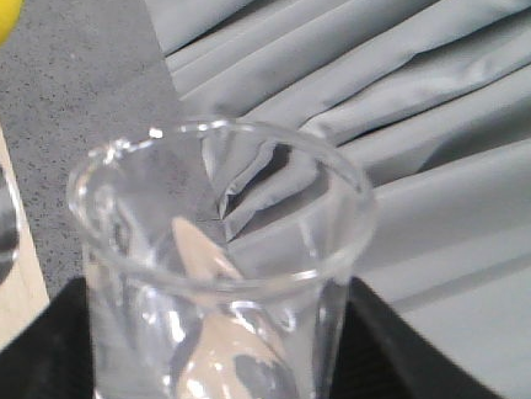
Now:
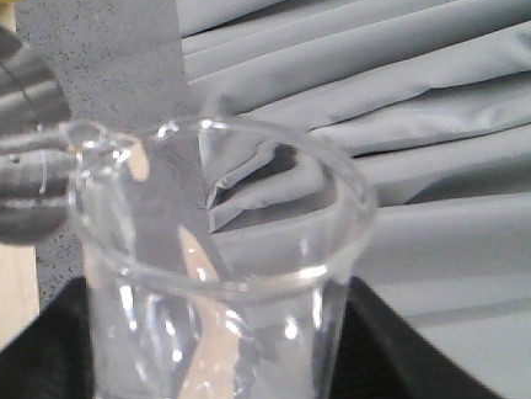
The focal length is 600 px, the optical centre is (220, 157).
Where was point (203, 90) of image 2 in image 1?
[196, 103]
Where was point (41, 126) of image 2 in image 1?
out of view
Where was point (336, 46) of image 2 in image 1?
[315, 32]
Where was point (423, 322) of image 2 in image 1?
[460, 286]
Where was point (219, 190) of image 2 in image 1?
moved
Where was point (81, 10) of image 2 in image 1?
[56, 52]
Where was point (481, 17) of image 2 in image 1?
out of view
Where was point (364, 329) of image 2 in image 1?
on the gripper
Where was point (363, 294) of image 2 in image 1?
on the gripper
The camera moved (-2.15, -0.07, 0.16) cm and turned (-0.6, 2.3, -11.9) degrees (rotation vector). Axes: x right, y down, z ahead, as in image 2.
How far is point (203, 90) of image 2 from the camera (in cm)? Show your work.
Same point in image 1: (196, 103)
Lens distortion: small
Corrected for the turn = (196, 103) rotated by (0.6, -2.3, 11.9) degrees = (184, 90)
Parallax in x = 184 - 203 = -19 px
Pixels from centre = 184 - 220 = -36 px
Depth = (focal length * move right - pixels from centre * move ahead) / parallax = (600 * (-2.15) - (-36) * 0.16) / (-19) = (-1290 - (-5.76)) / (-19) = -1284.24 / (-19) = 67.6 cm
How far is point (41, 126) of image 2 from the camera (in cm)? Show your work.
Same point in image 1: out of view, so can't triangulate
Depth: about 14.3 cm
